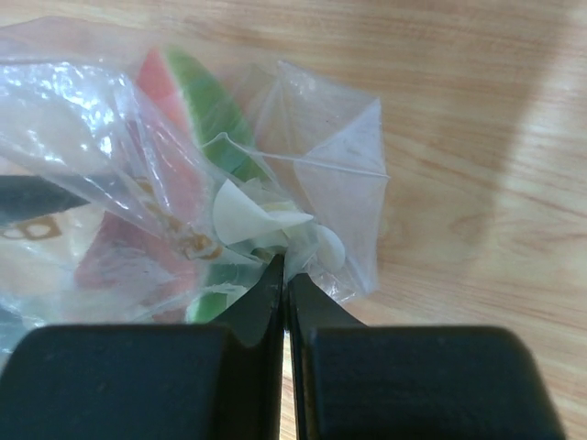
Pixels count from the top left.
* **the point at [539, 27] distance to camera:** 9 centimeters
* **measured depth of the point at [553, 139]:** 10 centimeters
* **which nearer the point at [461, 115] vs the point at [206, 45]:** the point at [461, 115]
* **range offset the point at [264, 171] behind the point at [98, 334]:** 10 centimeters
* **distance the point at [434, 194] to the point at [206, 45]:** 10 centimeters
